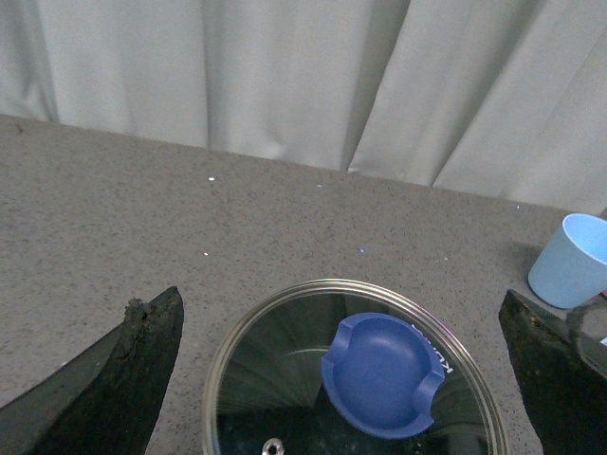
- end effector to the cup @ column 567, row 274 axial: 23.0 centimetres.
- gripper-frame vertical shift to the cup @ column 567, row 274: 16.0 centimetres down.
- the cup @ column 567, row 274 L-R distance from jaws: 25.9 centimetres to the right.
